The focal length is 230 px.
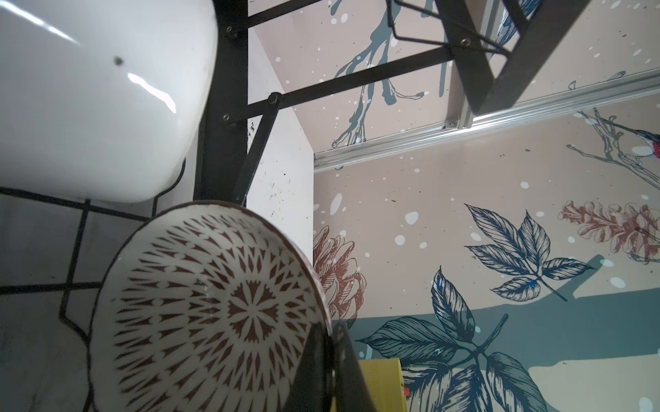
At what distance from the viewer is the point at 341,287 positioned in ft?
1.77

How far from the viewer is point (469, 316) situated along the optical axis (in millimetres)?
439

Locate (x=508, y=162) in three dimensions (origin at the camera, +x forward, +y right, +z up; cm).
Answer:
(55.5, 43.0, 9.0)

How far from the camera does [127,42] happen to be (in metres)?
0.07

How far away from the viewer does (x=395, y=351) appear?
1.478 feet

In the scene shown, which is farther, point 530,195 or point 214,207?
point 530,195

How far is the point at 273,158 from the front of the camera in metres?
0.40

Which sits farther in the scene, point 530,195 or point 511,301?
point 530,195

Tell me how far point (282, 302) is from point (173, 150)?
9.2cm

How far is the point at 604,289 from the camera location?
39.9 cm

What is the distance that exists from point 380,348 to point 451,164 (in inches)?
17.39

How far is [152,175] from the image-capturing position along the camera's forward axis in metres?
0.09

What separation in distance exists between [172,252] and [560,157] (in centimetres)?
74.0

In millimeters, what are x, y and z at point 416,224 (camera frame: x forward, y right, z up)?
(551, 207, -49)

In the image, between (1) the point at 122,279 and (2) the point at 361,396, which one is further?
(1) the point at 122,279

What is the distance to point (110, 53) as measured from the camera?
0.07 m

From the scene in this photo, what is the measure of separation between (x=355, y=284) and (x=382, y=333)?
0.354ft
